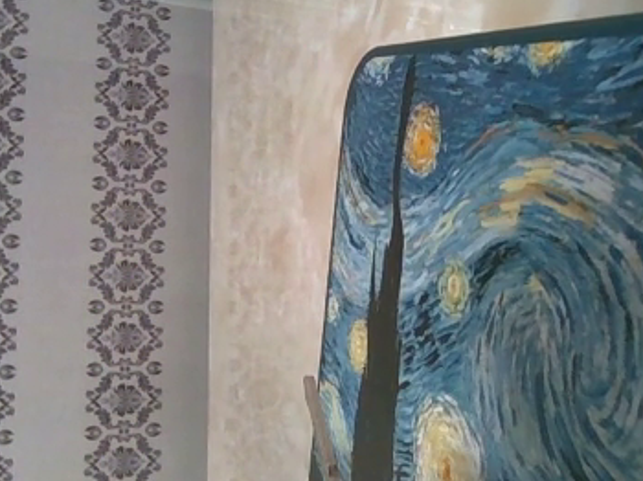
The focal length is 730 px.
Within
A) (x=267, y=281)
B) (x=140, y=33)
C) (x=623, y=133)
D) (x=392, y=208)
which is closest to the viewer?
(x=623, y=133)

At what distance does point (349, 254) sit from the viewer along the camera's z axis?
0.152 metres

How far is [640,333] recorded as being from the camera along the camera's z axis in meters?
0.080

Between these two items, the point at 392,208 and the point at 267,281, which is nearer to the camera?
the point at 392,208

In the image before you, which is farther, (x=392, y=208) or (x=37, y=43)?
(x=37, y=43)

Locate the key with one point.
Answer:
[320,428]

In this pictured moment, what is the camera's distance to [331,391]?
162mm

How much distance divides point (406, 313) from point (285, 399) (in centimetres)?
33.1

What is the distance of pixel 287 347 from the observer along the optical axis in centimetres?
44.5

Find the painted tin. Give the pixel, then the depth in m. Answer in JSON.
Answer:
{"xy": [642, 324], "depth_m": 0.079}

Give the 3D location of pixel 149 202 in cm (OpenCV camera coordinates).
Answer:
(-17.0, -3.7, 72.6)

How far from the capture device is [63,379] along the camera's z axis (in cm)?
68.4

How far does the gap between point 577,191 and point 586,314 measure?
15 mm

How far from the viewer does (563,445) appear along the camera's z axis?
3.51 inches

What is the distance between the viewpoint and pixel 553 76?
0.093 meters

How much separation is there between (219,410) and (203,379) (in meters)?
0.113

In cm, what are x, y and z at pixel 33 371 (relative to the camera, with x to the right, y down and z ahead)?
(-26.7, 12.2, 67.6)

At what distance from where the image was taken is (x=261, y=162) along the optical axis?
516 millimetres

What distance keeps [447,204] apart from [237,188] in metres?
0.474
